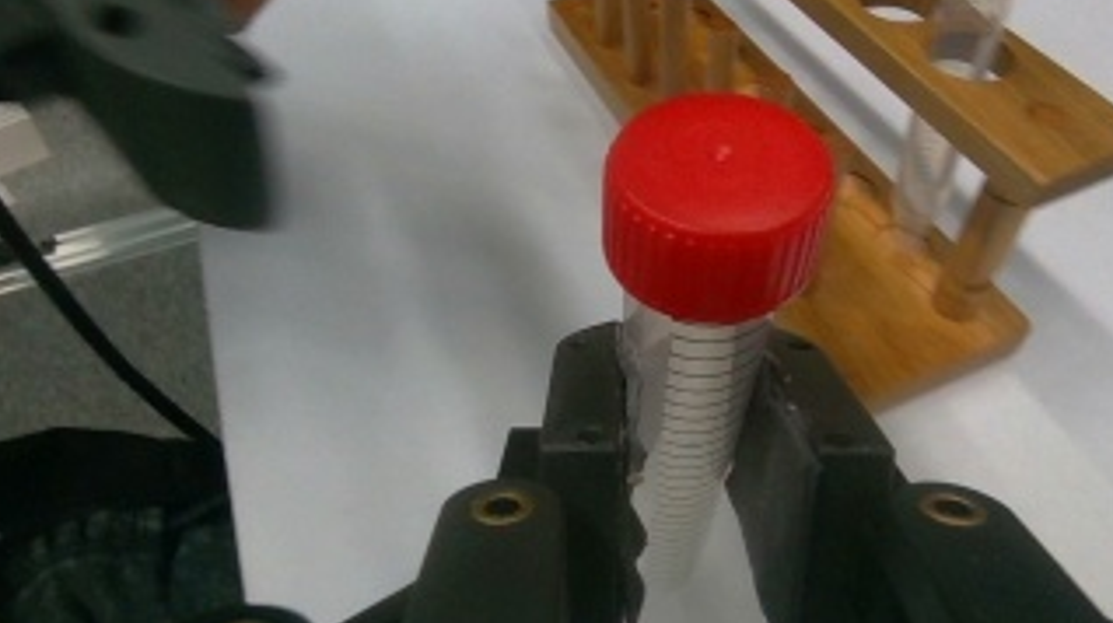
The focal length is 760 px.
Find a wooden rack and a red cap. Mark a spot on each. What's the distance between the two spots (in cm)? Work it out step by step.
Wooden rack: pixel (904, 313), depth ≈ 23.6 cm
Red cap: pixel (719, 169), depth ≈ 5.6 cm
Difference in the image plane ≈ 8.4 cm
Depth difference = 23.6 - 5.6 = 18.0 cm
Distance = √(difference in the image plane² + depth difference²) = √(8.4² + 18.0²) = 19.9 cm
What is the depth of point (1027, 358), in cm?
24.3
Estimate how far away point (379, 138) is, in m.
0.320
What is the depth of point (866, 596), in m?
0.077
